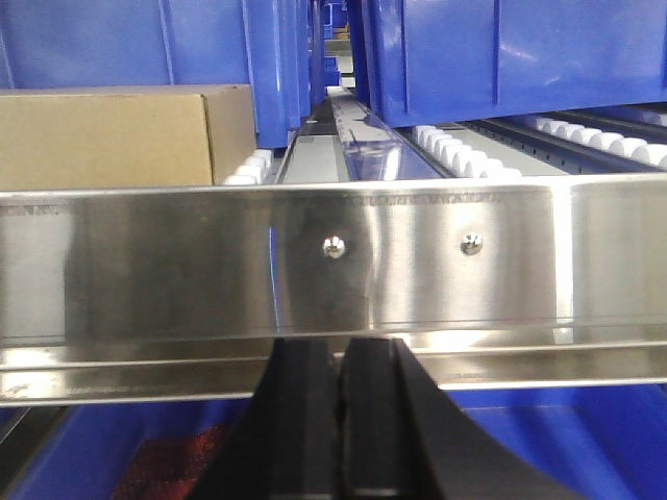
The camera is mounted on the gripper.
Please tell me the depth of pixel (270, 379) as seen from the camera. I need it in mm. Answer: Somewhere near 92 mm.
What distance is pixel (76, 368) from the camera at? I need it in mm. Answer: Depth: 218 mm.
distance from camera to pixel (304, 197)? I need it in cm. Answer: Close to 20.0 cm.
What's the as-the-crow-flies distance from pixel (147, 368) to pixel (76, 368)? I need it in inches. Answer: My estimate is 1.1 in.
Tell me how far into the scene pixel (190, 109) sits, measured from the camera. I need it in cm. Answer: 24.7 cm.
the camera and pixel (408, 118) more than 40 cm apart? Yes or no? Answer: Yes
